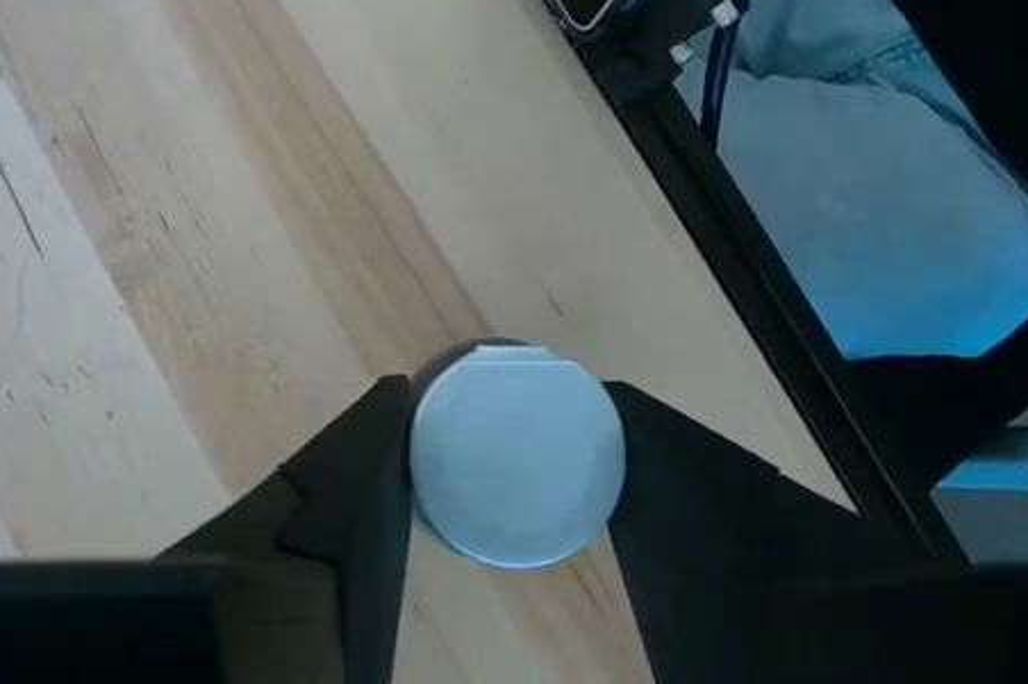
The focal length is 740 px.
Let's figure out how wide the pale-capped bottle is. In centimeters, please.
=> 2.7 cm
